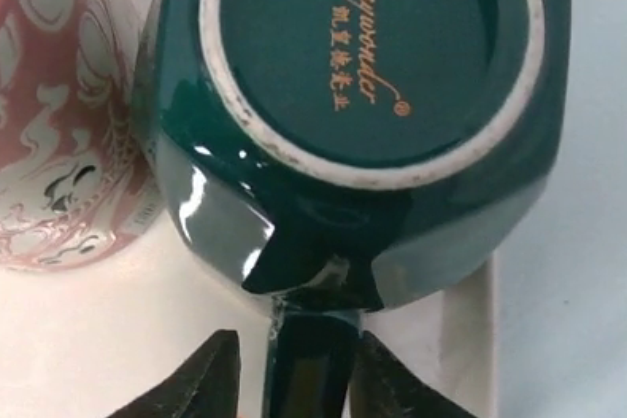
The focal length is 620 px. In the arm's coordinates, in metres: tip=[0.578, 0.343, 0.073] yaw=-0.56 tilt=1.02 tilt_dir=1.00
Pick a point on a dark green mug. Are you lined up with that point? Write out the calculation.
Dark green mug: pixel (356, 50)
Going straight down, the gripper lands at: (292, 342)
Offset right in the image ~ 0.009 m
Offset up in the image ~ 0.038 m
Image right, in the arm's axes = (cos(yaw), sin(yaw)) = (cos(-0.56), sin(-0.56)) = (0.847, -0.531)
Image up, in the arm's axes = (-sin(yaw), cos(yaw)) = (0.531, 0.847)
Move = offset right * image right + offset up * image up = 0.009 * (0.847, -0.531) + 0.038 * (0.531, 0.847) = (0.028, 0.027) m
New position = tip + move = (0.578, 0.343) + (0.028, 0.027) = (0.606, 0.370) m
Length of the move = sqrt(0.028**2 + 0.027**2) = 0.039 m
Lined up (within 0.02 m)? 0.039 >= 0.02, so no
